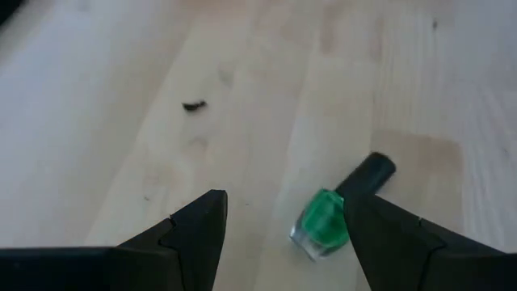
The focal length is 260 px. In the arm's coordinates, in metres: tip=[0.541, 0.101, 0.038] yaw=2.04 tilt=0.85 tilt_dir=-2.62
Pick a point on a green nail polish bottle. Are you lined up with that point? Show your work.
Green nail polish bottle: at (325, 224)
Spot straight below the gripper: (283, 213)
Error right in the picture ~ 0.019 m
Error up in the picture ~ -0.009 m
Picture right, in the arm's axes = (cos(yaw), sin(yaw)) = (cos(2.04), sin(2.04)) = (-0.452, 0.892)
Picture up, in the arm's axes = (-sin(yaw), cos(yaw)) = (-0.892, -0.452)
Move = error right * picture right + error up * picture up = 0.019 * (-0.452, 0.892) + (-0.009) * (-0.892, -0.452) = (-0.001, 0.021) m
Target = tip + move = (0.541, 0.101) + (-0.001, 0.021) = (0.540, 0.122) m
Length of the move = sqrt((-0.001)**2 + 0.021**2) = 0.021 m
Lined up (within 0.02 m)? 0.021 >= 0.02, so no
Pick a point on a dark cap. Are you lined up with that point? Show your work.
Dark cap: at (369, 173)
Spot straight below the gripper: (283, 213)
Error right in the picture ~ 0.045 m
Error up in the picture ~ 0.018 m
Picture right, in the arm's axes = (cos(yaw), sin(yaw)) = (cos(2.04), sin(2.04)) = (-0.452, 0.892)
Picture up, in the arm's axes = (-sin(yaw), cos(yaw)) = (-0.892, -0.452)
Move = error right * picture right + error up * picture up = 0.045 * (-0.452, 0.892) + 0.018 * (-0.892, -0.452) = (-0.036, 0.032) m
Target = tip + move = (0.541, 0.101) + (-0.036, 0.032) = (0.505, 0.133) m
Length of the move = sqrt((-0.036)**2 + 0.032**2) = 0.048 m
Lined up (within 0.02 m)? 0.048 >= 0.02, so no
